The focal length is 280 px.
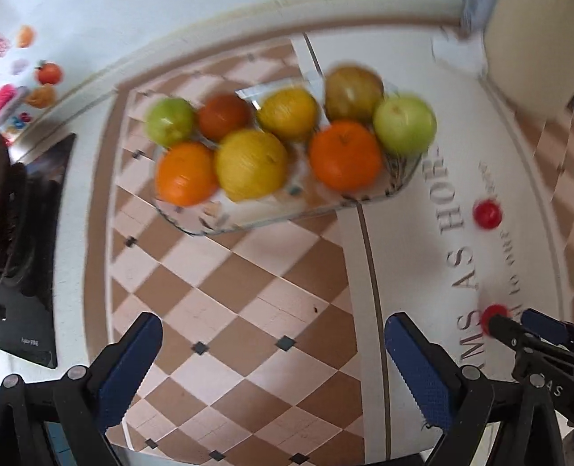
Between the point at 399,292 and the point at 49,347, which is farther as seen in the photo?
the point at 49,347

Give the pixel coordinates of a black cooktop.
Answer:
(24, 288)

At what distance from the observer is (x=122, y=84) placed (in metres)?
0.366

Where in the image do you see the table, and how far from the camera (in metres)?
(251,270), 0.250 metres

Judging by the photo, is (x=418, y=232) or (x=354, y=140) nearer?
(x=354, y=140)

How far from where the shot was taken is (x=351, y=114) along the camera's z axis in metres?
0.221

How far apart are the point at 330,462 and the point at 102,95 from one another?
0.634 m

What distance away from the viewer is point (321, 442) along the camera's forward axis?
19.7 cm

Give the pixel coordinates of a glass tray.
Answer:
(270, 217)

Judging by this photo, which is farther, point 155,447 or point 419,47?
point 419,47

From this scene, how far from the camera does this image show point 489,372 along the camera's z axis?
0.184 meters

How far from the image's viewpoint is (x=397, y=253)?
23.2 centimetres

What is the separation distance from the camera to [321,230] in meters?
0.249

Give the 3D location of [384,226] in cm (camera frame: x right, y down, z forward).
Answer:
(9.0, -0.6, 24.0)

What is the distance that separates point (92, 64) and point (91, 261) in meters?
0.340

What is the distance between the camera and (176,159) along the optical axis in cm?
22.7

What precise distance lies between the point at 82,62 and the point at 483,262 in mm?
628

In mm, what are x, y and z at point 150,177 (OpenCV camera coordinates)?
(-166, -68, 300)

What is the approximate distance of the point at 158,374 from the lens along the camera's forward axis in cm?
23.7

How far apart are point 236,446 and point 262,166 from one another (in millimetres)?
263
